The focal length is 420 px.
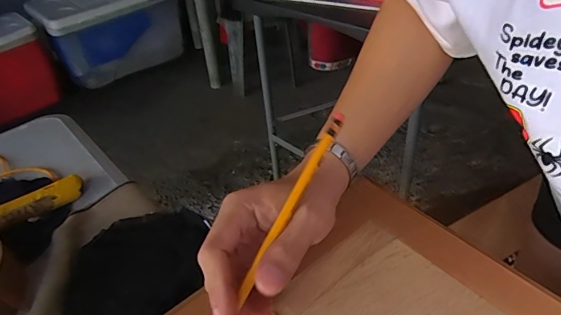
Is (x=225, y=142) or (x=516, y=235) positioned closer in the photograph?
(x=516, y=235)

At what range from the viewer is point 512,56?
0.238m

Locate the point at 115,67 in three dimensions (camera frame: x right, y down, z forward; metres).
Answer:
(-0.892, -0.481, 2.222)

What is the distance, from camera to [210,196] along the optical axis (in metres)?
1.546

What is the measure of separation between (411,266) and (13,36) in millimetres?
2181

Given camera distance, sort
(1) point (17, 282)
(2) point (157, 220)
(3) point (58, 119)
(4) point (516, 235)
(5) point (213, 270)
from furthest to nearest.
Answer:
(4) point (516, 235)
(3) point (58, 119)
(2) point (157, 220)
(1) point (17, 282)
(5) point (213, 270)

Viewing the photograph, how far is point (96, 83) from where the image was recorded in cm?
218.4

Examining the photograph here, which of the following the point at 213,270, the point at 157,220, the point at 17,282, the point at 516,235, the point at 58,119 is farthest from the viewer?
the point at 516,235

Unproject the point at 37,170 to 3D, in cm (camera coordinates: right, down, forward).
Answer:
(-31.0, 1.6, 51.6)

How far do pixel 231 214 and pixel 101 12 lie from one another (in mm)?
2208

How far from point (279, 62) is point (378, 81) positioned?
1.736 meters

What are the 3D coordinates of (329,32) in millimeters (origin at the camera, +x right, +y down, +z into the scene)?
(165, -428, 1462)

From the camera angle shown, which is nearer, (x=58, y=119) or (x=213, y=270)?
(x=213, y=270)

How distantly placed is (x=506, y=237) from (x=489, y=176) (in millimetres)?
356

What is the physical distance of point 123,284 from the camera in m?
0.370

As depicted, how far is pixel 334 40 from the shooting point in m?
1.473

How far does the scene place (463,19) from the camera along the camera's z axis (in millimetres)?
278

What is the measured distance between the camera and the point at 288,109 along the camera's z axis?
2.064m

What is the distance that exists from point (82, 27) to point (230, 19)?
2.564 feet

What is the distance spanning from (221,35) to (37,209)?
171.9 cm

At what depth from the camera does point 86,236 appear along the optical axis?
1.345ft

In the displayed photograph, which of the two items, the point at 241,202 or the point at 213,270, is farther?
the point at 241,202

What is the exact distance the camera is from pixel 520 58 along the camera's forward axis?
9.34 inches
